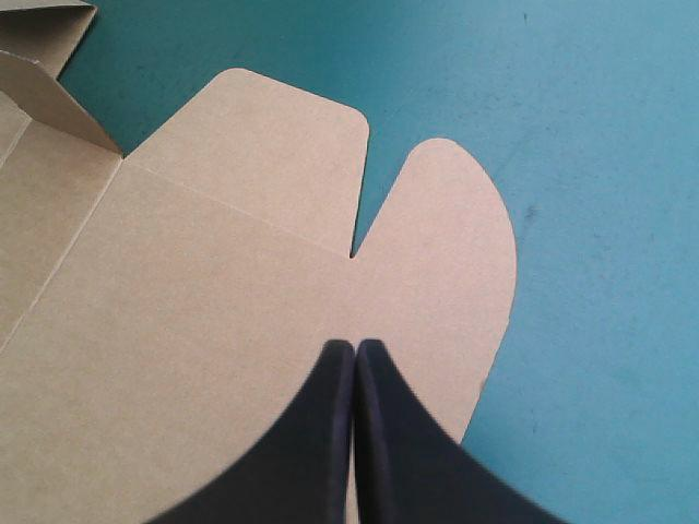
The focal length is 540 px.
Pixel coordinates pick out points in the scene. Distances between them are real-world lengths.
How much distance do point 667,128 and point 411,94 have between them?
15.8cm

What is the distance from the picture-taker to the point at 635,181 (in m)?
0.322

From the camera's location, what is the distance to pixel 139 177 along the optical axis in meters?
0.374

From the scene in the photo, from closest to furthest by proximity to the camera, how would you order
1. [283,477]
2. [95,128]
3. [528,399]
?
[283,477], [528,399], [95,128]

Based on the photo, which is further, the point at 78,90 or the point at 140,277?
the point at 78,90

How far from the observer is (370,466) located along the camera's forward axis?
7.7cm

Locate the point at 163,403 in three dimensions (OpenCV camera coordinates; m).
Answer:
(-0.106, 0.096, 0.312)

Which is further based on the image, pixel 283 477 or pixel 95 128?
pixel 95 128

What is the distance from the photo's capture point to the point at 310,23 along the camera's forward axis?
39.9cm

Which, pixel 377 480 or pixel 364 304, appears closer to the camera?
pixel 377 480

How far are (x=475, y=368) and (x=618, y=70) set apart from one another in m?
0.211

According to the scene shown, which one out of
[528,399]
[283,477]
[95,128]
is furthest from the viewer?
[95,128]

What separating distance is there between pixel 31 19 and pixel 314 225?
294 millimetres

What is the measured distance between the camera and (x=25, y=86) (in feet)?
1.103

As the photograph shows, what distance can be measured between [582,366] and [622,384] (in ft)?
0.068

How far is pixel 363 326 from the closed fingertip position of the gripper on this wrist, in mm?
194

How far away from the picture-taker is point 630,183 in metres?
0.323

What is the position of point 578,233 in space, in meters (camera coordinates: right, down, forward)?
(0.135, -0.002, 0.318)

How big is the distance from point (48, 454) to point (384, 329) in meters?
0.205

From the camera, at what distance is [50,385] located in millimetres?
325

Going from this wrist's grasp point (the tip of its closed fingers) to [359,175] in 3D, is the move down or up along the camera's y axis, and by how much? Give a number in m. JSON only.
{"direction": "up", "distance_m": 0.072}

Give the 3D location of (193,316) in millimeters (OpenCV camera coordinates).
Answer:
(-93, 48, 327)

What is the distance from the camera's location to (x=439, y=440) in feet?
0.263

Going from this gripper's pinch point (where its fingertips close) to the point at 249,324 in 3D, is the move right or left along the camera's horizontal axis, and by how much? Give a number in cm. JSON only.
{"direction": "left", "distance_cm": 6.0}

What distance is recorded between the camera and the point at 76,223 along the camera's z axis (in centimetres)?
36.3

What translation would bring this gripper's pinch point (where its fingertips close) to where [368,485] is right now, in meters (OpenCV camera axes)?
(0.002, 0.004, -0.043)

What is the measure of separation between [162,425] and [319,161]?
0.609 ft
